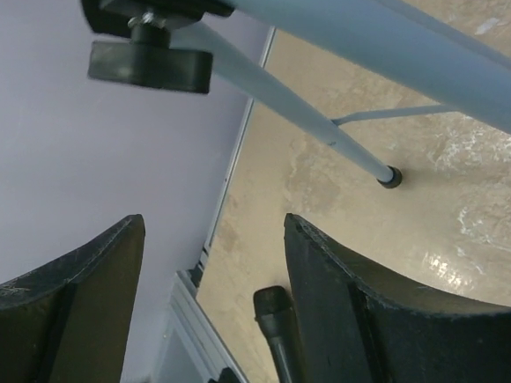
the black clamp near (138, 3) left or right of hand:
left
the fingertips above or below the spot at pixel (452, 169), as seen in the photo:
below
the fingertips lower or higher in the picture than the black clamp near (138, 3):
lower
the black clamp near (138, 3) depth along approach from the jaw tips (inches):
0.4
